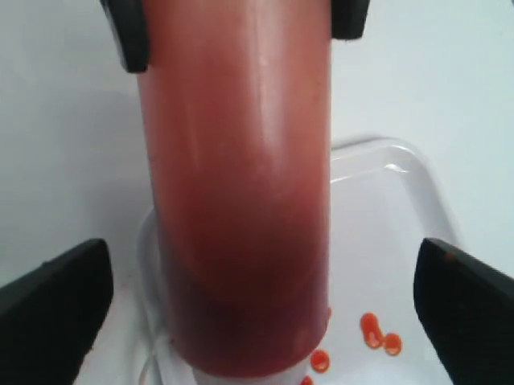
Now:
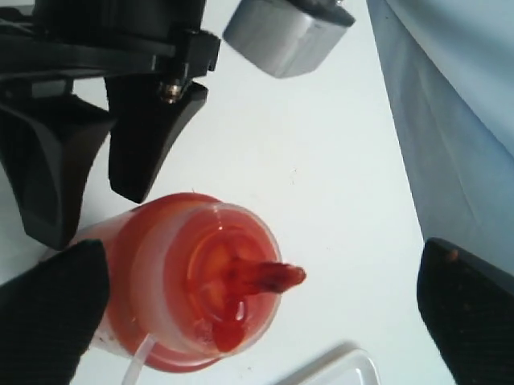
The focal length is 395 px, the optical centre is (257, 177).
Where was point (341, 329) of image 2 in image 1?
[389, 134]
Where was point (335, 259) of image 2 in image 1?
[373, 48]
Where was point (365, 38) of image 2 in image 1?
out of view
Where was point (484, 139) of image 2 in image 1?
out of view
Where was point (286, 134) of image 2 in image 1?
out of view
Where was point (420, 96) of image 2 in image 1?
out of view
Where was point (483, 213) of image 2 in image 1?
out of view
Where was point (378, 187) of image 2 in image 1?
out of view
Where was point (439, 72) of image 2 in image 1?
out of view
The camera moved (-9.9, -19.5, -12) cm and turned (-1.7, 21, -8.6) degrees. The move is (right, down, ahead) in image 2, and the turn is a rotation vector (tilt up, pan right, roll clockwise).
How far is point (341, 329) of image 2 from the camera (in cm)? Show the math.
Same point in image 1: (389, 134)
Lens distortion: small
Corrected for the turn = (389, 134) rotated by (1.7, -21, 8.6) degrees = (246, 133)
Shift in y = 133 - 329 = -196 px
Pixels from centre = 133 - 177 = -44 px
Depth = (focal length * move down - pixels from centre * move ahead) / shift = (395 * (-19.5) - (-44) * (-12)) / (-196) = (-7702.5 - 528) / (-196) = -8230.5 / (-196) = 42.0 cm
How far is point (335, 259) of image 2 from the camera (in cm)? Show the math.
Same point in image 1: (373, 48)
Lens distortion: small
Corrected for the turn = (373, 48) rotated by (1.7, -21, 8.6) degrees = (244, 49)
Shift in y = 49 - 259 = -210 px
Pixels from centre = 49 - 177 = -128 px
Depth = (focal length * move down - pixels from centre * move ahead) / shift = (395 * (-19.5) - (-128) * (-12)) / (-210) = (-7702.5 - 1536) / (-210) = -9238.5 / (-210) = 44.0 cm
